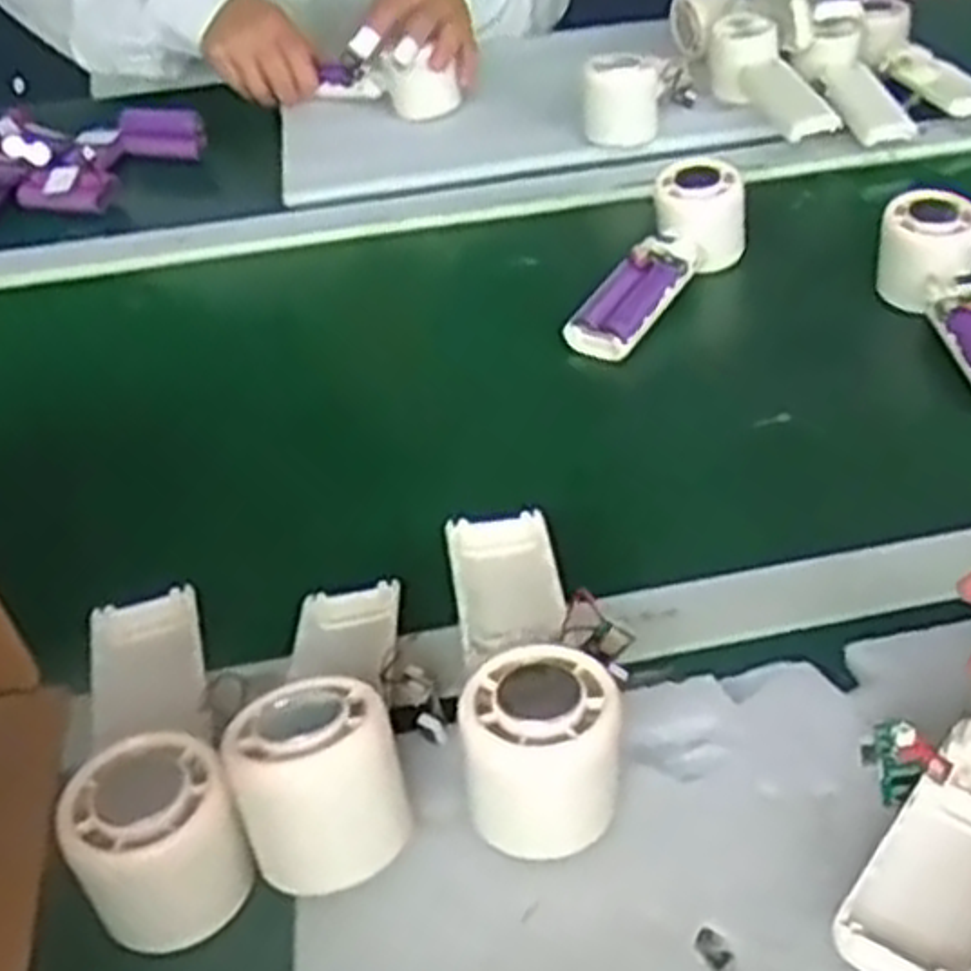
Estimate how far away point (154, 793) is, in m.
0.460
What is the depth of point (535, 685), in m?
0.470
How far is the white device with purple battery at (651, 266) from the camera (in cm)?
78.2
